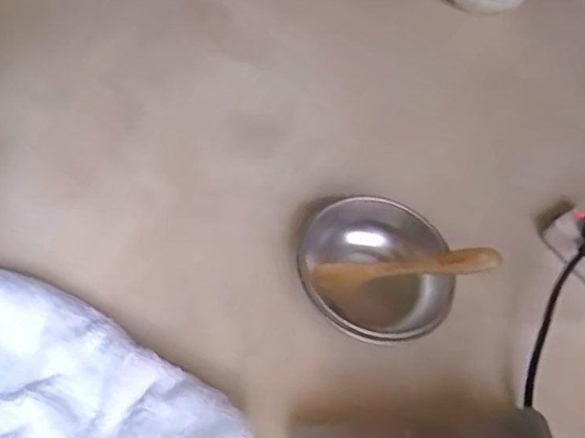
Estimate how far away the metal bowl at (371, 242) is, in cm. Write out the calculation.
Edges: (301, 278), (456, 278)
Actual size parallel to the image plane ~ 12.3 cm
Size in pixels = 456 - 301 = 155 px
Focal length ~ 600 px
Distance from the camera = focal length * actual size / size in pixels = 600 * 12.3 / 155 = 47.6 cm
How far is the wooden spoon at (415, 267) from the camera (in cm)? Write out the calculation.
Edges: (307, 278), (500, 258)
Actual size parallel to the image plane ~ 15.4 cm
Size in pixels = sqrt((500 - 307)**2 + (278 - 258)**2) = 194 px
Distance from the camera = focal length * actual size / size in pixels = 600 * 15.4 / 194 = 47.6 cm
